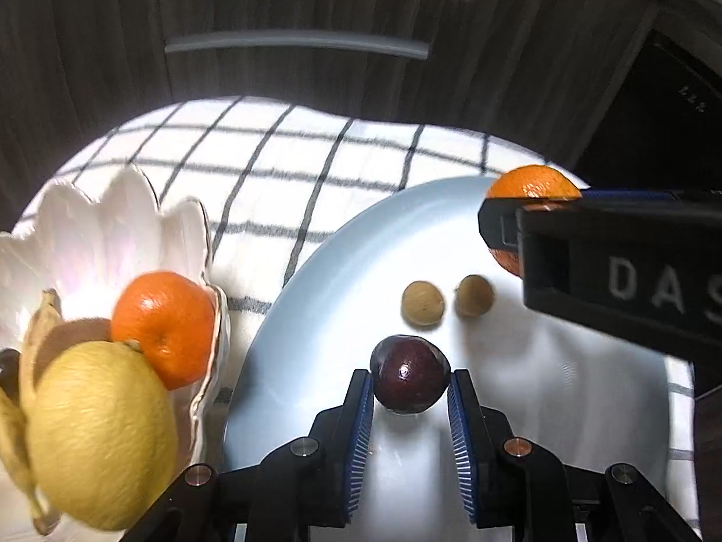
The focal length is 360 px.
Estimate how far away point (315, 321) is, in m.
0.170
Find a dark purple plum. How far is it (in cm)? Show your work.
Pixel: (409, 368)
Edges: (409, 335), (409, 413)
Span in the image = 413 − 335 = 78 px
Actual span ≈ 2.6 cm
Distance = focal length × actual span / span in the image = 360 × 2.6 / 78 = 12.0 cm
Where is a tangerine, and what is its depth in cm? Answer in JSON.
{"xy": [164, 311], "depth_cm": 10.3}
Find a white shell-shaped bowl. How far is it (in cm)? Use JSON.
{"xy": [125, 245], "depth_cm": 15.5}
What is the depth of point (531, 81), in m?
0.627
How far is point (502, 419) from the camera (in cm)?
9.0
